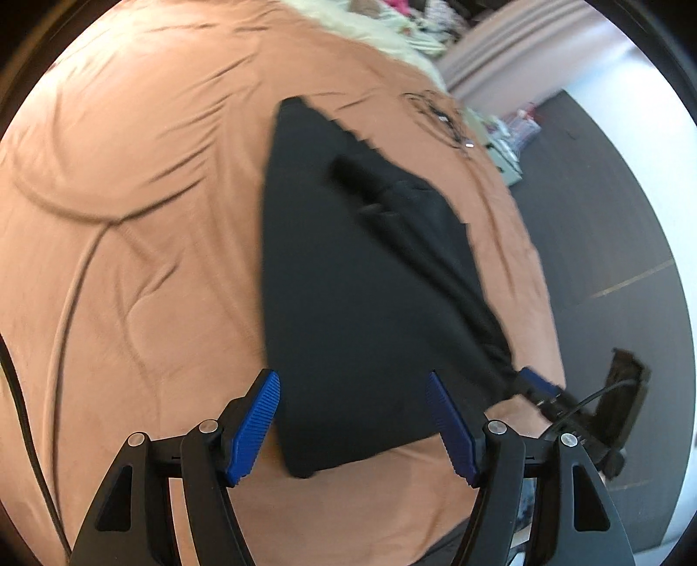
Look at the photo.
1. Does pixel column 152, row 362 or the black garment located at column 348, row 283 sit farther from the camera?
black garment located at column 348, row 283
2. At what distance from the camera does the brown bed cover located at column 130, row 217 appear in centimetres? Digits only.
13.5
3. Give an estimate of the distance between the black garment located at column 348, row 283 and the brown bed cover located at column 130, row 217. (Unit: centimetres) Digits only.
17.2
